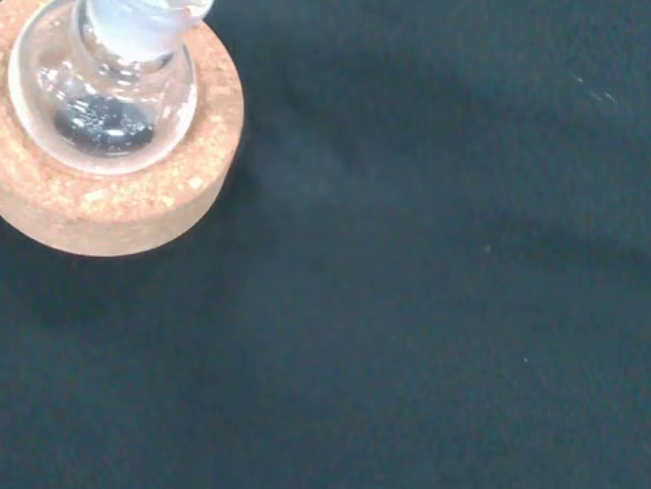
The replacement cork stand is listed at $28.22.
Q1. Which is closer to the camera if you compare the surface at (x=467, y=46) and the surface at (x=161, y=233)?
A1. The surface at (x=161, y=233)

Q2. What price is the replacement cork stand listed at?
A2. $28.22

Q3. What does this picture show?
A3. A clear, round-bottomed glass vessel sits on a round cork stand in the upper left, on an otherwise mostly empty dark surface.

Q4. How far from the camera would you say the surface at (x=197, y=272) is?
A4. Roughly 24.9 centimeters

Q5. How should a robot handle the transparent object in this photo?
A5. Grip it gently and lift it slowly, since it looks like breakable glass.

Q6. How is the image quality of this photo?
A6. It is somewhat soft and grainy, with bright highlights in the upper left.

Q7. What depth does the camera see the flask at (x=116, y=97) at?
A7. Roughly 21.5 centimeters

